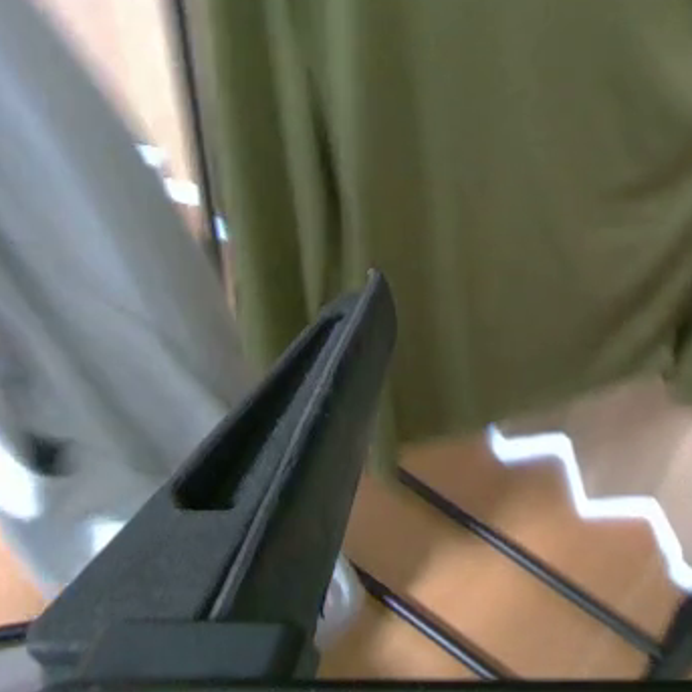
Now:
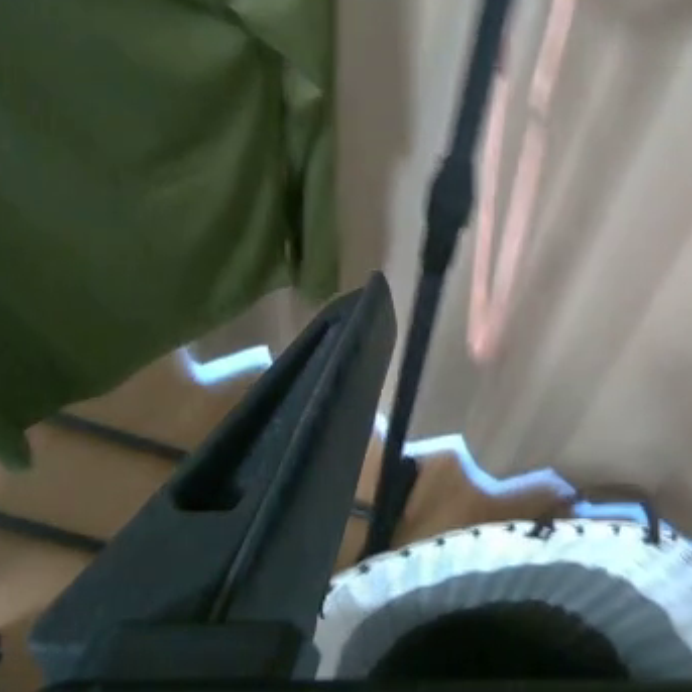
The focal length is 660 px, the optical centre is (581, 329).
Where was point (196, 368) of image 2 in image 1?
[499, 443]
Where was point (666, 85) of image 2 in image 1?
out of view
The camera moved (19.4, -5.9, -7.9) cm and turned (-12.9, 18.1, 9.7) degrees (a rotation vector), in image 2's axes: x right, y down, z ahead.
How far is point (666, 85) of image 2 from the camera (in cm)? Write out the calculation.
Match in image 1: out of view, so can't triangulate
Depth by eye ≈ 59.0 cm
